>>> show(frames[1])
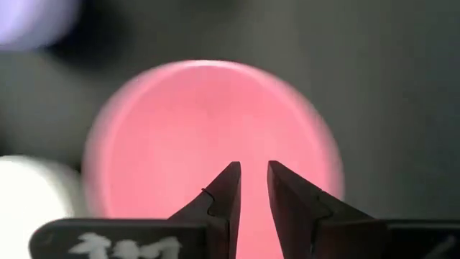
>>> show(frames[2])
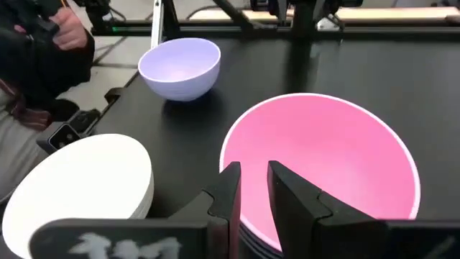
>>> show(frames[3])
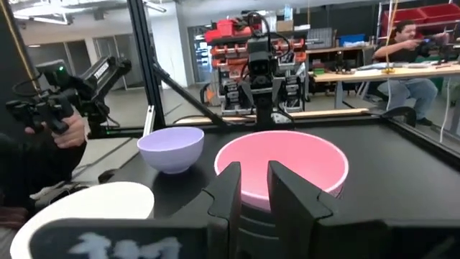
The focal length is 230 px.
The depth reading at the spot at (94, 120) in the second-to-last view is 432 millimeters.
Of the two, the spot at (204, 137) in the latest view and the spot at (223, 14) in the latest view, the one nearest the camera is the spot at (204, 137) in the latest view.
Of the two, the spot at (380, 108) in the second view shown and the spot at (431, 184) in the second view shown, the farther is the spot at (380, 108) in the second view shown.
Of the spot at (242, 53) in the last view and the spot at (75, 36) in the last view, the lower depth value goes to the spot at (242, 53) in the last view.
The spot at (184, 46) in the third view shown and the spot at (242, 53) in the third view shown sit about 2871 millimeters from each other.
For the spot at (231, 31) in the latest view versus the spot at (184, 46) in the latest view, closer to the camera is the spot at (231, 31) in the latest view.
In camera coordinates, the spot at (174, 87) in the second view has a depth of 375 millimeters.
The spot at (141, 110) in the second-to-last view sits 443 millimeters from the camera.
